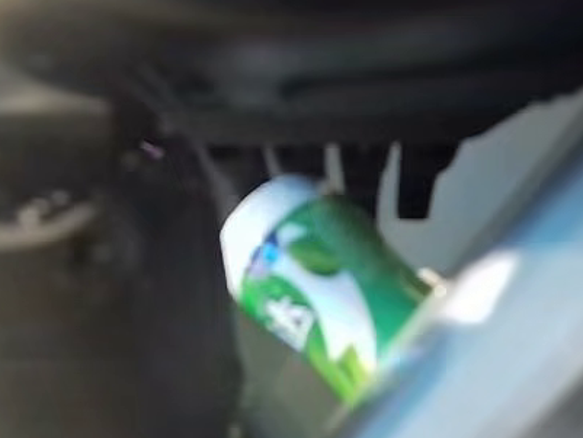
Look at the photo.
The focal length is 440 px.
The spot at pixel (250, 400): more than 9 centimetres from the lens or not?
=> Yes
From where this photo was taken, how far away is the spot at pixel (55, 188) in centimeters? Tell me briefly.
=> 6.2 centimetres from the camera.
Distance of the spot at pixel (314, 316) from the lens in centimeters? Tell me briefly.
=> Around 9.0 centimetres.
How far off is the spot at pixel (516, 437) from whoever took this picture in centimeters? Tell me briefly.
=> Somewhere near 6.0 centimetres.
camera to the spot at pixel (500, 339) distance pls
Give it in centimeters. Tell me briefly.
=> 6.3 centimetres.
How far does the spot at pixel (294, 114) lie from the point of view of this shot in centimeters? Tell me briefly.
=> I'd say 6.4 centimetres.
